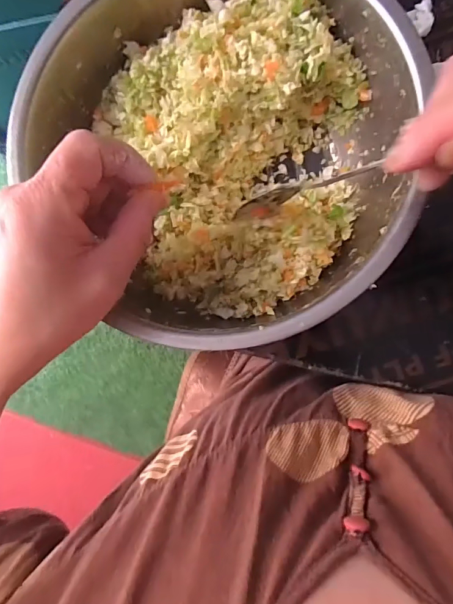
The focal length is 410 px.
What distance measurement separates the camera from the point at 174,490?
216 mm

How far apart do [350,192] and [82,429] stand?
3.500 feet

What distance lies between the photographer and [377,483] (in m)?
0.217

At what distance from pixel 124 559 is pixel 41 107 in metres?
0.267

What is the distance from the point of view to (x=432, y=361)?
0.963 feet

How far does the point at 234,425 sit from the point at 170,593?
92 millimetres

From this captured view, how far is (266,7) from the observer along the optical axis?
0.252 m

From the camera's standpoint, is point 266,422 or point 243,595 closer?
point 243,595

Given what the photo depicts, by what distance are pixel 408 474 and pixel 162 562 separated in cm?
12.6

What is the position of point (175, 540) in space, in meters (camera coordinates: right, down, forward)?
(-0.024, 0.110, 0.194)

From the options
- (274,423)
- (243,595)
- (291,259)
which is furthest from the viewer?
(291,259)

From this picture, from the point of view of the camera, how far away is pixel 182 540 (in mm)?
194

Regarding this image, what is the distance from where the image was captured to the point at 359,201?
0.945 feet

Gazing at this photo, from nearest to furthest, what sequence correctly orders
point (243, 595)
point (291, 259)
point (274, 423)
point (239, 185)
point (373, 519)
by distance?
point (243, 595) → point (373, 519) → point (274, 423) → point (291, 259) → point (239, 185)

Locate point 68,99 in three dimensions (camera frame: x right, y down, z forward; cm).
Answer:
(-11.0, -14.2, 27.8)

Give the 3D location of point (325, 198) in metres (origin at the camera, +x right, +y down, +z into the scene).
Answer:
(0.072, -0.076, 0.296)

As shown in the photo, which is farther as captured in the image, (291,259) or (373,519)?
(291,259)

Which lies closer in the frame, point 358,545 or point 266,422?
point 358,545

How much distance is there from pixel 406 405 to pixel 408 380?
4.7 cm

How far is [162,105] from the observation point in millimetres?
282

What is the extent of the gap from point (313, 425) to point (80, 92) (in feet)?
0.897

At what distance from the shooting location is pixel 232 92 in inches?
10.49

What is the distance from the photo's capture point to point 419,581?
6.44 inches
